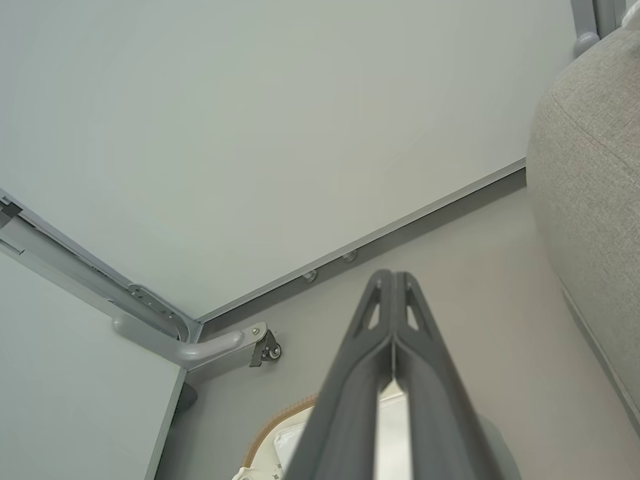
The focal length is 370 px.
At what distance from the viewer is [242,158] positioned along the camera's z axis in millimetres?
678

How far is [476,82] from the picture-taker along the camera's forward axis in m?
0.570

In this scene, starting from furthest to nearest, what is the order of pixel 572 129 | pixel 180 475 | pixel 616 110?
pixel 180 475 > pixel 572 129 > pixel 616 110

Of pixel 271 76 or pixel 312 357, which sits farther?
pixel 312 357

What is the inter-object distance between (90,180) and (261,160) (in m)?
0.304

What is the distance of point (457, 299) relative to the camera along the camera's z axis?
62.0 cm

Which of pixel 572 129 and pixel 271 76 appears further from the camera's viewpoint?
pixel 271 76

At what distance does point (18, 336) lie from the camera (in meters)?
0.621

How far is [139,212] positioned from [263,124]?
0.305 m

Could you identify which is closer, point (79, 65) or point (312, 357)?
point (79, 65)

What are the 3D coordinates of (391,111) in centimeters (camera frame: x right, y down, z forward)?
(11.9, -21.2, 61.0)

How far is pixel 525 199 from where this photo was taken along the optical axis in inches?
26.51

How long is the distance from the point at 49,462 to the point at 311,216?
554mm

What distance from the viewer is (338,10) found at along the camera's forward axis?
52.8 centimetres

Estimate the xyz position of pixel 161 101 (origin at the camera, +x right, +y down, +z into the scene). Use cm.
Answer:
(-24.3, -21.4, 62.3)

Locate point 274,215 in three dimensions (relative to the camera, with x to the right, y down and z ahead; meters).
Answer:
(-0.085, -0.046, 0.750)

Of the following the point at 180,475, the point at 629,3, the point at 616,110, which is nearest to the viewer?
the point at 616,110

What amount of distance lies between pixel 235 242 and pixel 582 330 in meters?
0.639

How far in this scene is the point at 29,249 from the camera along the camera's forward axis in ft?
2.275

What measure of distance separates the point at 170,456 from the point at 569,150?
35.54 inches

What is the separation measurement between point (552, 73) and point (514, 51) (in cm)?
7.9

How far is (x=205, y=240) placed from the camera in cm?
79.5

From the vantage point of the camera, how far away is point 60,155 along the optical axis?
2.251 ft
